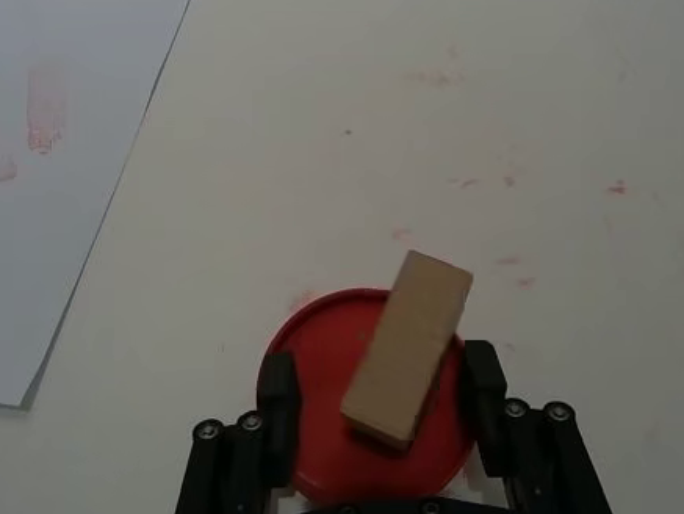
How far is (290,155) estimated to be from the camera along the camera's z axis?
225mm

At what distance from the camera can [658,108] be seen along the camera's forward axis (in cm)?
25.3

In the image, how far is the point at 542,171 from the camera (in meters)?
0.233

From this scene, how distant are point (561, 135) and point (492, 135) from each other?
0.029 metres

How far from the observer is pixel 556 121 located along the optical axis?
24.4cm

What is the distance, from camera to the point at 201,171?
0.715 ft

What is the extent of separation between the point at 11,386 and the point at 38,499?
3.2 cm

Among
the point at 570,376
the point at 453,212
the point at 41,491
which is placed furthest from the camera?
the point at 453,212

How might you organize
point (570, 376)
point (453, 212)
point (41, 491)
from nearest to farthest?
point (41, 491) < point (570, 376) < point (453, 212)

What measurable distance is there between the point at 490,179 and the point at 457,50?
6.5cm

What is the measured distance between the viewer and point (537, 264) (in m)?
0.216

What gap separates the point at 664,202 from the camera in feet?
0.764

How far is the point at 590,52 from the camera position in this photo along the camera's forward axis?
264mm

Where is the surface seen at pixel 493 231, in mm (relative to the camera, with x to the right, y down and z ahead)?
(55, -9, 220)

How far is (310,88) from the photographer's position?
240mm

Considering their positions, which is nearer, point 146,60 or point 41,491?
point 41,491

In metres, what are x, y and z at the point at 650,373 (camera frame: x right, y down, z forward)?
(0.102, 0.039, 0.203)

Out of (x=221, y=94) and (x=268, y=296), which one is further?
(x=221, y=94)

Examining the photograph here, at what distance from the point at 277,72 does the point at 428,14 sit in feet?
0.249

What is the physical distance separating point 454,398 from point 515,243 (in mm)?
68

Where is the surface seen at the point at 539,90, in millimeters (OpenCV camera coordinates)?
(82, -70, 251)

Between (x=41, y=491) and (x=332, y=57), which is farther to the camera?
(x=332, y=57)

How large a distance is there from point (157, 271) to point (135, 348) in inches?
1.00
